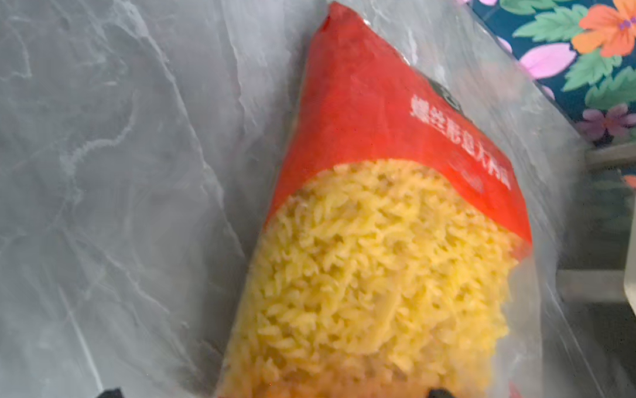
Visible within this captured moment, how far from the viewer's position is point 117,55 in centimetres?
15.6

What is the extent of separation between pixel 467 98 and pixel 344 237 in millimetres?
215

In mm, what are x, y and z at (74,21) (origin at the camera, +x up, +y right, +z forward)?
(67, -99, 148)

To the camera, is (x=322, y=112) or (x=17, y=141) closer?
(x=17, y=141)

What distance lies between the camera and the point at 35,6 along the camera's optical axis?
0.139 metres

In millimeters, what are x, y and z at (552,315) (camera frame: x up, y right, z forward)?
(-88, 189, 343)

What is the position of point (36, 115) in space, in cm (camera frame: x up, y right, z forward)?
(2.9, -10.5, 13.5)

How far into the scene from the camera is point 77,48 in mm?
147

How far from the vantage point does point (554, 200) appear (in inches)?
15.03

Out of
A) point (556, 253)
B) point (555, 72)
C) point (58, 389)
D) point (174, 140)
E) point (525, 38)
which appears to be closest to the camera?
point (58, 389)

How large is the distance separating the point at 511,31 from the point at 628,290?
23.5cm

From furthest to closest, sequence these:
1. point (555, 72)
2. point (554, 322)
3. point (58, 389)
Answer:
point (555, 72) → point (554, 322) → point (58, 389)

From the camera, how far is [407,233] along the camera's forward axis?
168mm

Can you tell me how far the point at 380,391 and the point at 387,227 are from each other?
57 millimetres

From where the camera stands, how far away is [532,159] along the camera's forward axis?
0.370m

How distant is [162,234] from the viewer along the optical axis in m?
0.157

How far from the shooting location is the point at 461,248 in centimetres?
18.8

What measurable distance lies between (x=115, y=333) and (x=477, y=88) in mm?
308

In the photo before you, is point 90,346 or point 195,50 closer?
point 90,346

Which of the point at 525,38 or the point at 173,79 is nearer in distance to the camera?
the point at 173,79

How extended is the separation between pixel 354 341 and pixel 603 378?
0.350 m

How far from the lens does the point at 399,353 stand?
0.153 m

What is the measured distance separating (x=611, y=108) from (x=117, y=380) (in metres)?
0.529
